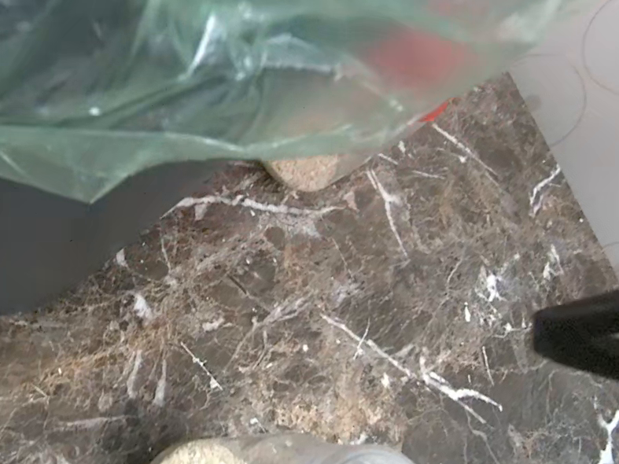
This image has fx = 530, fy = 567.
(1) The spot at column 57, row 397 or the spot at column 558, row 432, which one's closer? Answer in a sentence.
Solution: Of the spot at column 558, row 432 and the spot at column 57, row 397, nearest the camera position is the spot at column 57, row 397.
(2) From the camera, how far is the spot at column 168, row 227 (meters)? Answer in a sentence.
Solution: From where the picture was taken, the spot at column 168, row 227 is about 0.311 m away.
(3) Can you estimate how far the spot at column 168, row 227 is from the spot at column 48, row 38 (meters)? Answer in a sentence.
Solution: From the spot at column 48, row 38 to the spot at column 168, row 227 it is 0.254 m.
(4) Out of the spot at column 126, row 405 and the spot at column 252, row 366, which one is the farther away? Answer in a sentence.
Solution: Between the spot at column 252, row 366 and the spot at column 126, row 405, the one that lies farther from the camera is the spot at column 252, row 366.
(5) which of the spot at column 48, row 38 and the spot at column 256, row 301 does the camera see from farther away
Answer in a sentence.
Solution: When the spot at column 48, row 38 and the spot at column 256, row 301 are compared by camera distance, the farther is the spot at column 256, row 301.
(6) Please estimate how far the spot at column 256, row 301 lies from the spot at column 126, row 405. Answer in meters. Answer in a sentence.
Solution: The direct distance between the spot at column 256, row 301 and the spot at column 126, row 405 works out to 0.107 m.
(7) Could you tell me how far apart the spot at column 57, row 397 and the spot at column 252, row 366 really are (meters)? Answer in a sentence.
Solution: Taking depth into account, the spot at column 57, row 397 and the spot at column 252, row 366 are 0.120 m apart.
